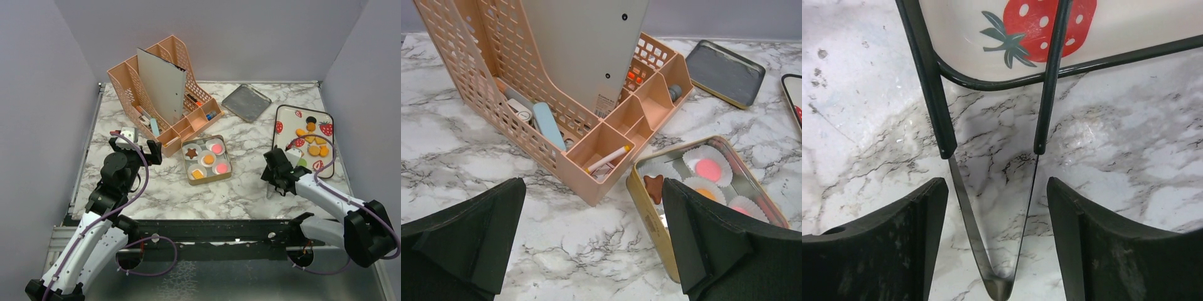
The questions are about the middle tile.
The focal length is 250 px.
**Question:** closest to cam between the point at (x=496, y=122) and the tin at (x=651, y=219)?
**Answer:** tin at (x=651, y=219)

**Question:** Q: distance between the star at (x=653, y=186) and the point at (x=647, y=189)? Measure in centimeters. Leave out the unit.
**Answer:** 1.3

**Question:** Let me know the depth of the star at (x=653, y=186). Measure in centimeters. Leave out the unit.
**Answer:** 39.9

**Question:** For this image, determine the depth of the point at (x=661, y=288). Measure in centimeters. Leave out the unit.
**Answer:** 33.7

